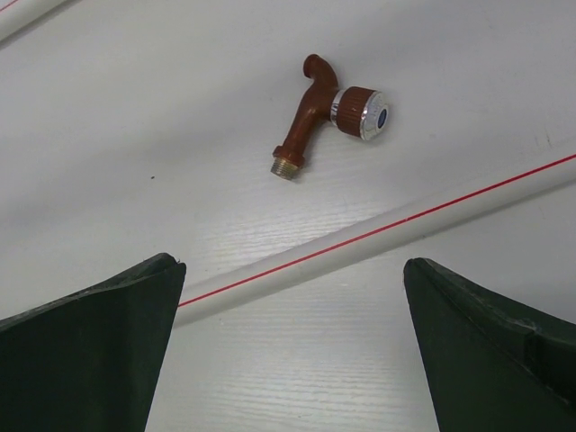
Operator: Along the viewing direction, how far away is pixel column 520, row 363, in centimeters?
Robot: Roughly 7.2cm from the viewpoint.
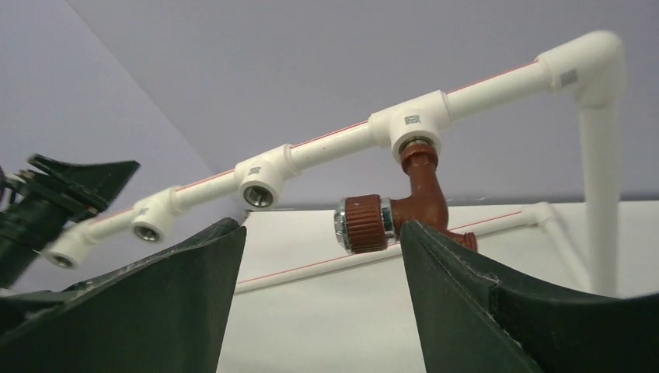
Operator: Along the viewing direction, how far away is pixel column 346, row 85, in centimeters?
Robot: Roughly 61.5cm from the viewpoint.
